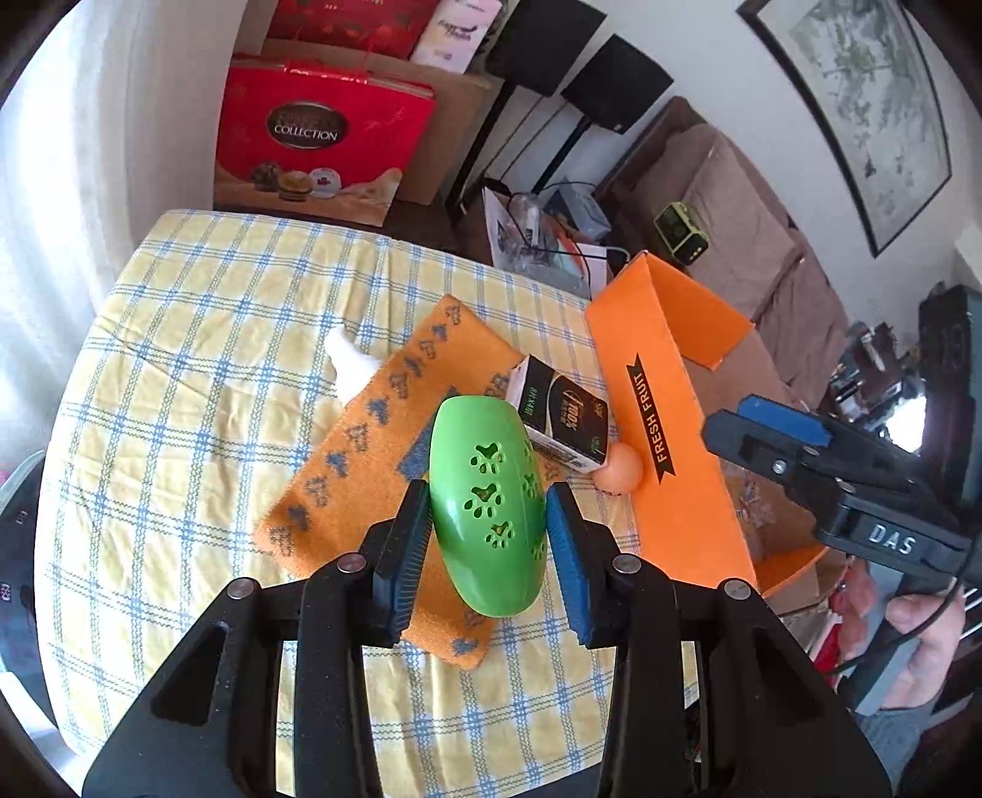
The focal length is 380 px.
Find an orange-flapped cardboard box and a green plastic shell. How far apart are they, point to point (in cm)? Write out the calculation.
Orange-flapped cardboard box: at (697, 364), depth ~ 44.0 cm
Green plastic shell: at (485, 491), depth ~ 10.6 cm
Difference across the image ~ 28.3 cm
Depth difference = 44.0 - 10.6 = 33.4 cm
Total distance = sqrt(difference across the image**2 + depth difference**2) = sqrt(28.3**2 + 33.4**2) = 43.8 cm
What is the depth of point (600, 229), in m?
0.837
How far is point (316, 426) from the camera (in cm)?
18.8
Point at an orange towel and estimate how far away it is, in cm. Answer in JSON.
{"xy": [353, 483], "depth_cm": 16.6}
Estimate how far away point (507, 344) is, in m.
0.265
